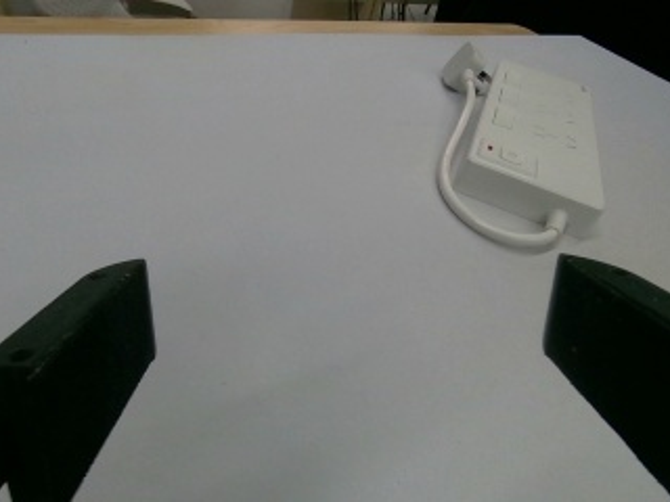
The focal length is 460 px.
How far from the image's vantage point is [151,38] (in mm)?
375

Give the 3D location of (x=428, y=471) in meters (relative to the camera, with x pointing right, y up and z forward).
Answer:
(0.033, -0.080, 0.167)

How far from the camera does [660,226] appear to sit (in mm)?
327

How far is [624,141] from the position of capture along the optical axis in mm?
420

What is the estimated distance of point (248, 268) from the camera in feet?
0.71

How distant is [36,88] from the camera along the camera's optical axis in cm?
28.6

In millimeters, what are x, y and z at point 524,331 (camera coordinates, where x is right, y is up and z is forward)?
(92, -39, 228)

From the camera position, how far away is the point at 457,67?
41.4 cm

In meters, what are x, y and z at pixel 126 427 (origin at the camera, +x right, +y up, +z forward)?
(-0.072, -0.062, 0.152)

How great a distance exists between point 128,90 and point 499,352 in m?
0.29

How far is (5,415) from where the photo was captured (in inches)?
2.28

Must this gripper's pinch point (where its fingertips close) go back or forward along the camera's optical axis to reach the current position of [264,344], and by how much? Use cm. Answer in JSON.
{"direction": "forward", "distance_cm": 7.5}

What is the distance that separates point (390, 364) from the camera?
7.73 inches

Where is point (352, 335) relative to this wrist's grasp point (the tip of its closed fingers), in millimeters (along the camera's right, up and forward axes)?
(6, -30, 89)

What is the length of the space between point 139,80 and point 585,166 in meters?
0.32

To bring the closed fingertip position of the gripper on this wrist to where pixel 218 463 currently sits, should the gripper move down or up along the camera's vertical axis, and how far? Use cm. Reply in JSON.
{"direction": "down", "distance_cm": 6.5}

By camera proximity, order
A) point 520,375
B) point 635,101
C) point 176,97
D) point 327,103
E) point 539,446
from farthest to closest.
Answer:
point 635,101 → point 327,103 → point 176,97 → point 520,375 → point 539,446

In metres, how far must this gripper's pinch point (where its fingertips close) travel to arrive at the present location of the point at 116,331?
0.05

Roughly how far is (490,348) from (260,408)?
4.37 inches

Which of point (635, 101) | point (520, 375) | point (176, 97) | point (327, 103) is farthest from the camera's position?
point (635, 101)

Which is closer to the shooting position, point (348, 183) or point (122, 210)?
point (122, 210)

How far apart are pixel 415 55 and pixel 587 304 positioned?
44.1 centimetres

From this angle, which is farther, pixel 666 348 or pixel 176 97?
pixel 176 97

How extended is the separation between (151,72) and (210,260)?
20.1cm

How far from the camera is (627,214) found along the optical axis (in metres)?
0.33

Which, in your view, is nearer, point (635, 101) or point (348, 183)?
point (348, 183)

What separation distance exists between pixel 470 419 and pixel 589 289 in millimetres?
116
